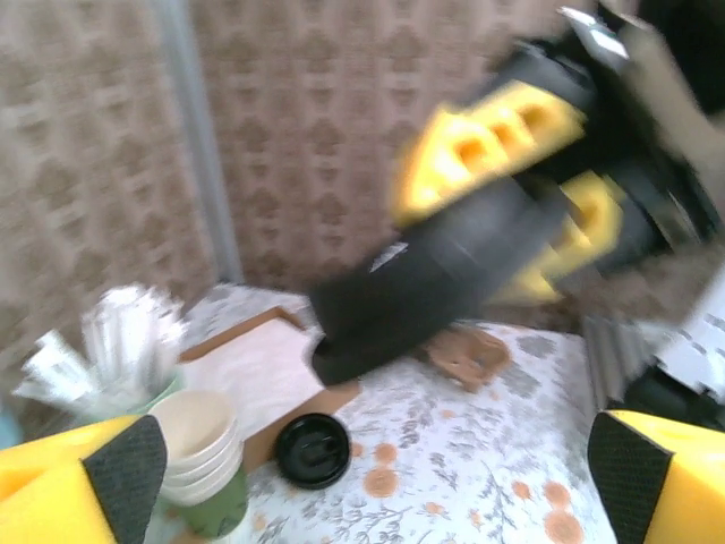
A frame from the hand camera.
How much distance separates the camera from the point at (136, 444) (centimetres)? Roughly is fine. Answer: roughly 9 cm
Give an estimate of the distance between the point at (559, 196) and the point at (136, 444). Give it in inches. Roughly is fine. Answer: roughly 5 in
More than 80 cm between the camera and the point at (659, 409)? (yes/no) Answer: no
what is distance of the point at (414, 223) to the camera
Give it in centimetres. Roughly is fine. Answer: roughly 13 cm
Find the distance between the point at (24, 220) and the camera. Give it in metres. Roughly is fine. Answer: roughly 0.57 m
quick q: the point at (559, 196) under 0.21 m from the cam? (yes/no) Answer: yes
